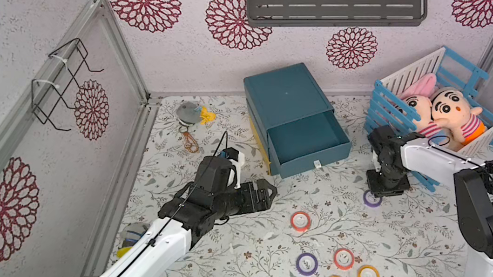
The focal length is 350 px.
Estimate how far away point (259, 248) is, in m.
0.890
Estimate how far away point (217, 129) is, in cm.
114.8
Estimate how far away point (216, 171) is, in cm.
63.9
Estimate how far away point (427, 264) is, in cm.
86.5
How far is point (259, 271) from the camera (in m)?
0.855
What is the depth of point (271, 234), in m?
0.916
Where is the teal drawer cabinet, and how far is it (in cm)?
(295, 124), 86.4 cm
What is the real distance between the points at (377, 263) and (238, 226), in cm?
37.1
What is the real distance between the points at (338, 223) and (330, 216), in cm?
2.9
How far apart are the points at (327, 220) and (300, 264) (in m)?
0.142
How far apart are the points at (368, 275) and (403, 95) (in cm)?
54.2
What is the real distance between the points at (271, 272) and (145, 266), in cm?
42.9
